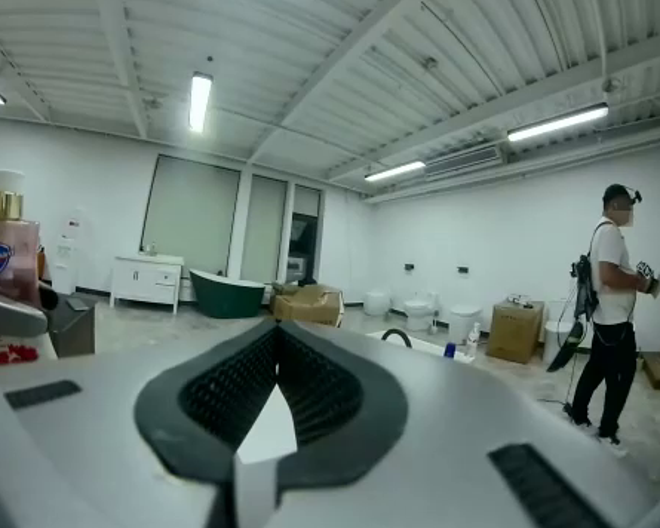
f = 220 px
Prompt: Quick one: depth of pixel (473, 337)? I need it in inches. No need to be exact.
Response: The depth is 54 in.

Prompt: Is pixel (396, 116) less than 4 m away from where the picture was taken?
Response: yes

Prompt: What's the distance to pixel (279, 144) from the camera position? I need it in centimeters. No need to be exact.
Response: 315 cm.

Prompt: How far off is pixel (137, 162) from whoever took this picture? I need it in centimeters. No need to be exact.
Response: About 255 cm.

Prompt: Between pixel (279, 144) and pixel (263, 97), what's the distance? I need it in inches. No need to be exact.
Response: Estimated: 47 in.

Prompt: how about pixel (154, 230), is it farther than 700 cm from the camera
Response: no

